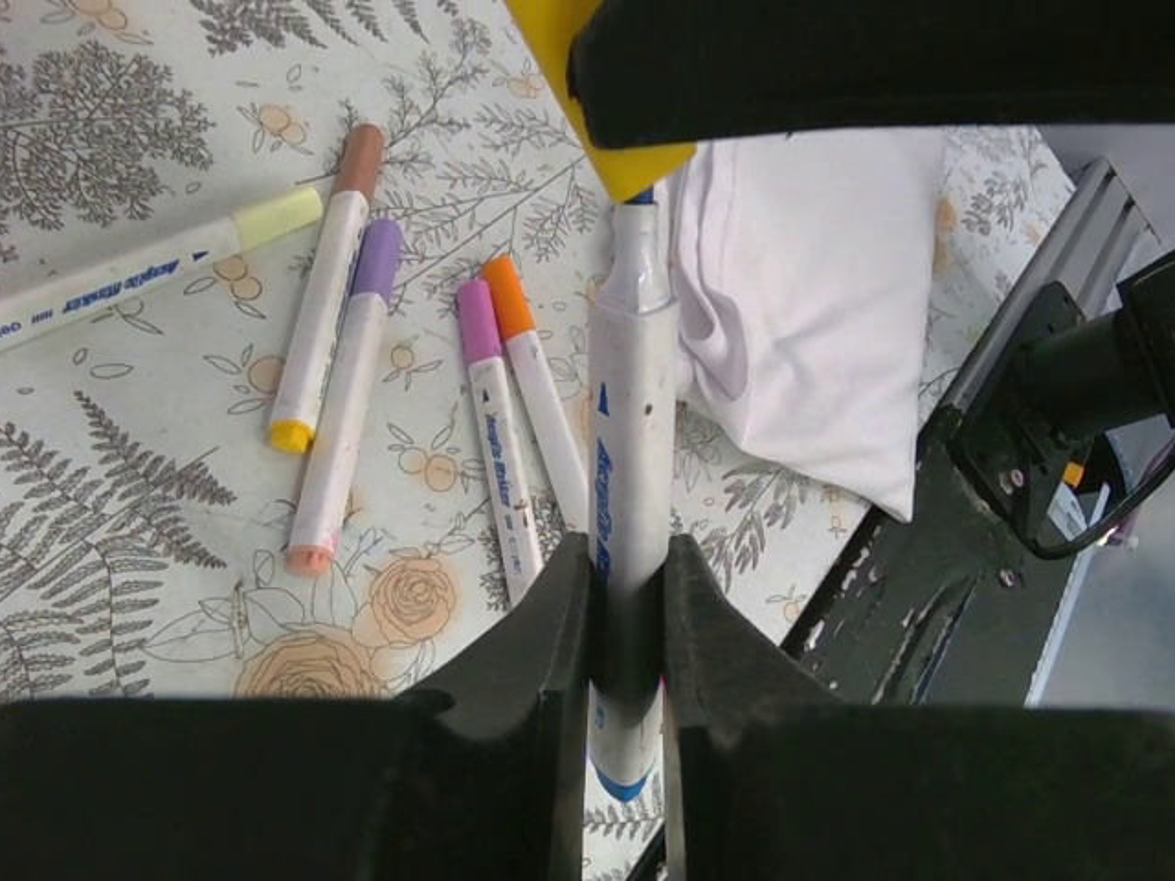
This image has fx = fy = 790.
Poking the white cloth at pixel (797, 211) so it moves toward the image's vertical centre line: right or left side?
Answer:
right
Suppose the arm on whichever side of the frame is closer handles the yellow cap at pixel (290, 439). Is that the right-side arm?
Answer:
no
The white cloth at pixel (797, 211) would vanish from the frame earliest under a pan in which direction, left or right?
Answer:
left
